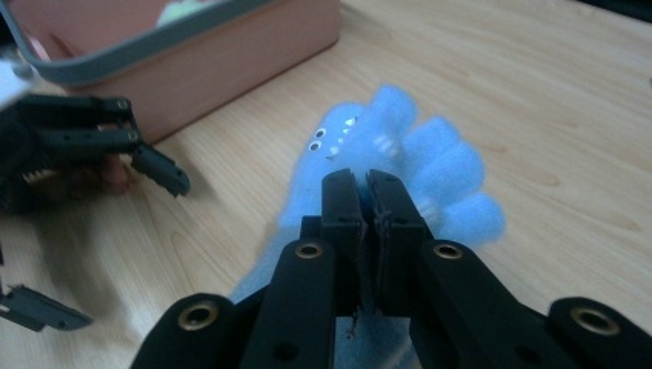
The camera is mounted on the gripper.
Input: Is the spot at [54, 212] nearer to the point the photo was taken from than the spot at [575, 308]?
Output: No.
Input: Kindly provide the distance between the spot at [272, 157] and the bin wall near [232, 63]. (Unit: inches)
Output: Approximately 3.5 in.
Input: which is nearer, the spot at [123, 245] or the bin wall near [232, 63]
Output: The spot at [123, 245].
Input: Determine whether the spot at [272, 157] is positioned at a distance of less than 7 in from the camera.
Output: No.
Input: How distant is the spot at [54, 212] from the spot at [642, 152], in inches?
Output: Approximately 17.3 in.
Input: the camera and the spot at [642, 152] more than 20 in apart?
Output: No.
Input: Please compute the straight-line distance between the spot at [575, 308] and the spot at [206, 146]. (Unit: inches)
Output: Approximately 10.5 in.
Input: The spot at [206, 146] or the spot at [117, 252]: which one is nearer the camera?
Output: The spot at [117, 252].
